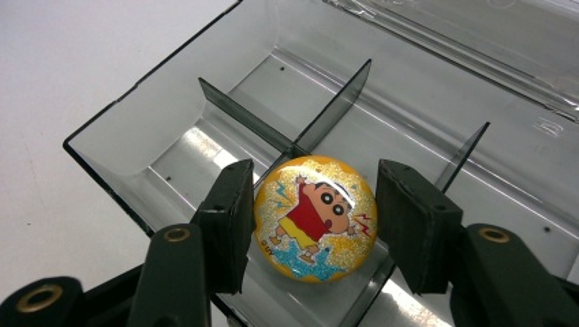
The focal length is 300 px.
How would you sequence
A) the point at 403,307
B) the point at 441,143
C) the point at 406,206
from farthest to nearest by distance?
the point at 441,143 → the point at 403,307 → the point at 406,206

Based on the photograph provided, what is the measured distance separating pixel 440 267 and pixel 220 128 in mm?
122

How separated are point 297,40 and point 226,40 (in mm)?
46

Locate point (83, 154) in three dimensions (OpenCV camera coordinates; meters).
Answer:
(-0.081, -0.003, 0.117)

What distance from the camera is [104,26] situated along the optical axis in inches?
7.95

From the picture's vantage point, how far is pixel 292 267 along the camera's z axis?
85 mm

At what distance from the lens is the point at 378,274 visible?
0.401 ft

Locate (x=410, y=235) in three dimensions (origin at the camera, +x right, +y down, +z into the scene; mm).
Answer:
(30, 18, 74)

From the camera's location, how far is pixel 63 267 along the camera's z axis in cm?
13.4

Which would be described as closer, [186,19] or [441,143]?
[441,143]

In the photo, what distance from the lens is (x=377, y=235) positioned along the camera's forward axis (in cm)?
9.3

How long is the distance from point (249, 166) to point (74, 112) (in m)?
0.140

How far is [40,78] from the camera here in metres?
0.185

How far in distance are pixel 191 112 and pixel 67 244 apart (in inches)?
3.37

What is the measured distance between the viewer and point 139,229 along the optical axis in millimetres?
139

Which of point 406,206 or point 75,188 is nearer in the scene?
point 406,206

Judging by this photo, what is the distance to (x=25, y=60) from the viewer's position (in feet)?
0.631
